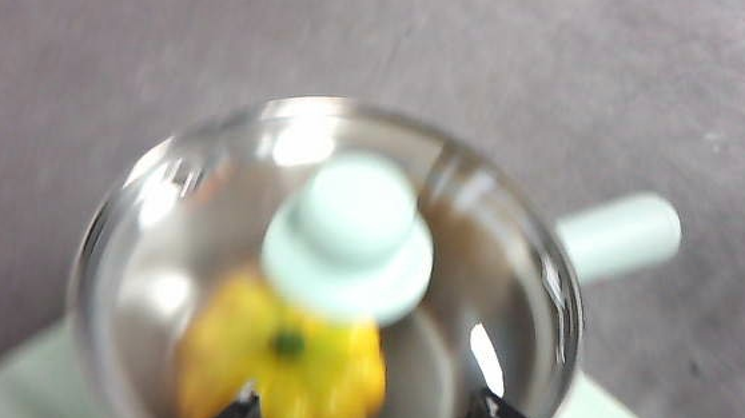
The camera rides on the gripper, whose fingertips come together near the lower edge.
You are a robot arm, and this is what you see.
(1) how far away is the yellow pumpkin from the camera in this shot
(A) 8.5 inches
(B) 4.0 inches
Solution: (A) 8.5 inches
(2) So is the handle at (614, 238) left of the fingers, or right of them?
(A) right
(B) left
Solution: (A) right
(3) How much reach is still needed along the approach axis to get level with the handle at (614, 238)?
(A) 5.4 inches
(B) 8.8 inches
Solution: (A) 5.4 inches
(4) Is the yellow pumpkin to the gripper's left or to its right?
(A) left
(B) right
Solution: (A) left
